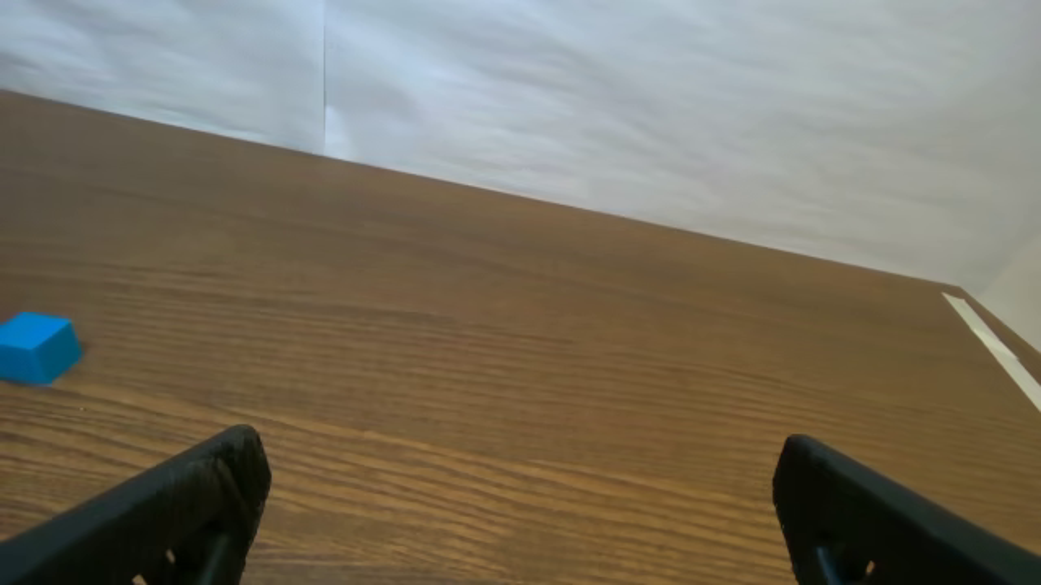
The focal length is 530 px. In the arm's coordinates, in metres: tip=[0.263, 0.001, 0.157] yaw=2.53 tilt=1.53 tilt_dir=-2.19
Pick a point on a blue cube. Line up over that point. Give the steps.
Blue cube: at (34, 345)
Going straight down, the gripper lands: below the picture
Gap right in the picture ~ -0.236 m
Gap up in the picture ~ 0.152 m
Picture right, in the arm's axes = (cos(yaw), sin(yaw)) = (cos(2.53), sin(2.53)) = (-0.819, 0.574)
Picture up, in the arm's axes = (-sin(yaw), cos(yaw)) = (-0.574, -0.819)
Move = gap right * picture right + gap up * picture up = -0.236 * (-0.819, 0.574) + 0.152 * (-0.574, -0.819) = (0.106, -0.260) m
Target = tip + move = (0.263, 0.001) + (0.106, -0.260) = (0.369, -0.259) m
Distance to move = sqrt(0.106**2 + (-0.260)**2) = 0.281 m
Lined up before moving (within 0.02 m)? 0.281 >= 0.02, so no
